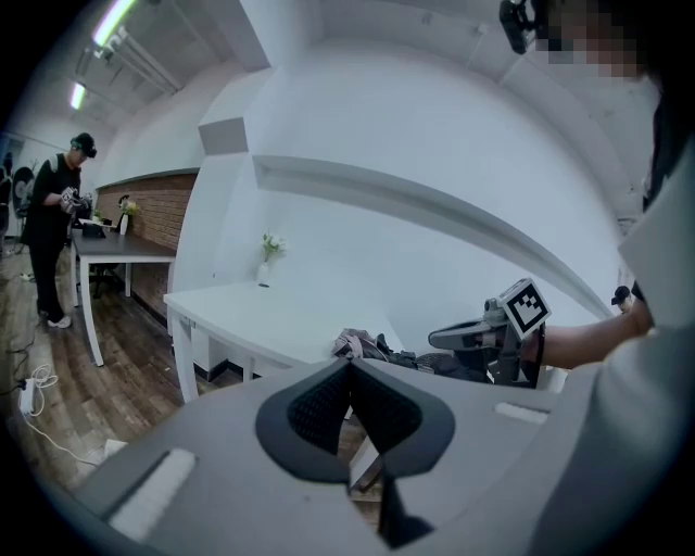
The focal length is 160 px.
Measured from the camera, the surface at <252, 234> is 93 centimeters away.
The distance from the surface at <349, 352> to the surface at <397, 275> is 63 centimeters.
As far as I can tell, the surface at <349, 352> is 36 centimeters from the camera.
Between the surface at <400, 179> and the surface at <397, 275>, the one closer to the camera is the surface at <400, 179>.
The scene depth at the surface at <497, 314> is 20 centimeters.
Comparing the surface at <421, 359> and the surface at <460, 313>, the smaller distance from the camera belongs to the surface at <421, 359>.
Going straight from the surface at <460, 313> to the surface at <252, 234> covers 138 centimeters.
